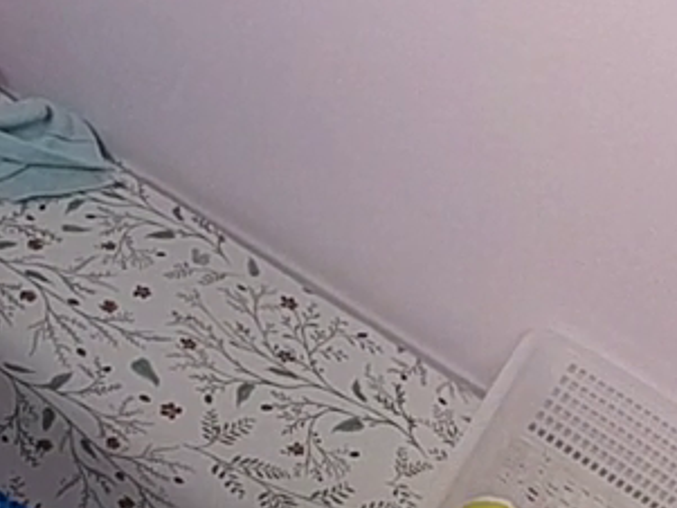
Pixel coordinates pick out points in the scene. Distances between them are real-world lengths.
The distance from pixel [277, 270] to pixel [675, 207] is four hundred sixteen millimetres.
Pixel [149, 97] sits eight hundred eighteen millimetres from the camera.
The estimated depth of pixel [12, 268] from the camera is six hundred sixty-two millimetres.
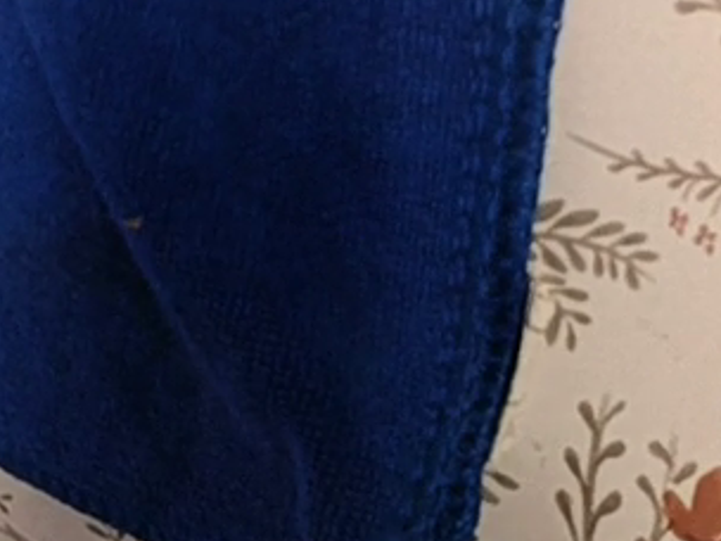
The distance from pixel [124, 74] to pixel [333, 506] is sixty-five millimetres.
Pixel [333, 506] sits one hundred six millimetres from the camera.
The estimated depth of pixel [632, 516] from the camera is ninety-nine millimetres.
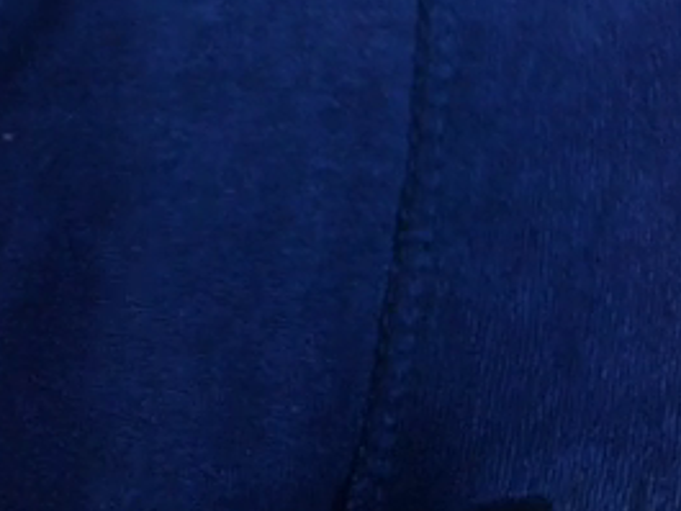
The distance from pixel [517, 111] to pixel [618, 93] is seventeen millimetres.
Pixel [16, 376] sits one hundred sixty-one millimetres from the camera.
The estimated depth of pixel [517, 111] from the camera is one hundred forty-four millimetres.
